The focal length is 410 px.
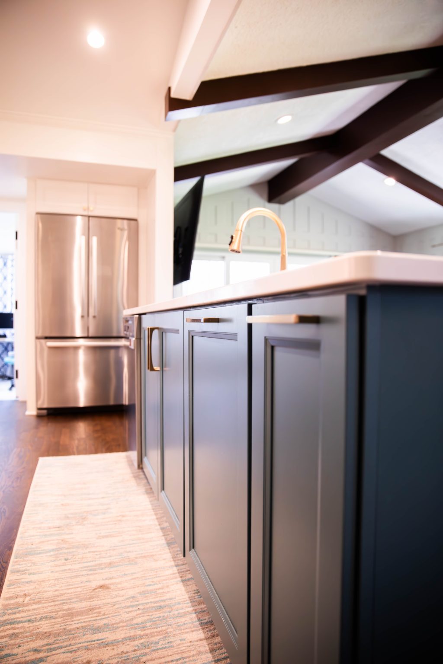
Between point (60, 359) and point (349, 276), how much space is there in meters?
3.96

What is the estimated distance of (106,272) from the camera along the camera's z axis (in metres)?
4.10

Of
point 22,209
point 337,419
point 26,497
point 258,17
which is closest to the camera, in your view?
point 337,419

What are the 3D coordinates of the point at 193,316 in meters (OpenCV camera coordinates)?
(-0.08, -0.05, 1.18)

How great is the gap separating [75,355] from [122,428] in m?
1.03

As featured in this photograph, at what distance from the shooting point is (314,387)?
58 centimetres

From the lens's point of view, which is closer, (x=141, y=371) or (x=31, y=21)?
(x=141, y=371)

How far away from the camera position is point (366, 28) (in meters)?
3.06

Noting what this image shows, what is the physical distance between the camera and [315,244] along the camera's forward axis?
23.5 feet

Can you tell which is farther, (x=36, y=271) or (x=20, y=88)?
(x=36, y=271)

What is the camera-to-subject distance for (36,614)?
1.17 meters

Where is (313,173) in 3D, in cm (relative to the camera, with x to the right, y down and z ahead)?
(126, -216, 560)

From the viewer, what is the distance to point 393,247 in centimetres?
770

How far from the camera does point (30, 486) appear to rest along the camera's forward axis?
6.88ft

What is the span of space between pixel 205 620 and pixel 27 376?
3.48 m

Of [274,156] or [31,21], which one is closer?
[31,21]

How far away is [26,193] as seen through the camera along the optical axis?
4461mm

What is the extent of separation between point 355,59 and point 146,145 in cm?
193

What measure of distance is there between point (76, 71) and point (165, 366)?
2712mm

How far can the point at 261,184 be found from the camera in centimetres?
681

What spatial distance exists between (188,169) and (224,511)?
4.52 m

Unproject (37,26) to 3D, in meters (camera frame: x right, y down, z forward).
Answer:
(-1.21, -2.01, 2.70)

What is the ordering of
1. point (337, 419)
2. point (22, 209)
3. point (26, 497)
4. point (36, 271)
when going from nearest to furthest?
point (337, 419), point (26, 497), point (36, 271), point (22, 209)
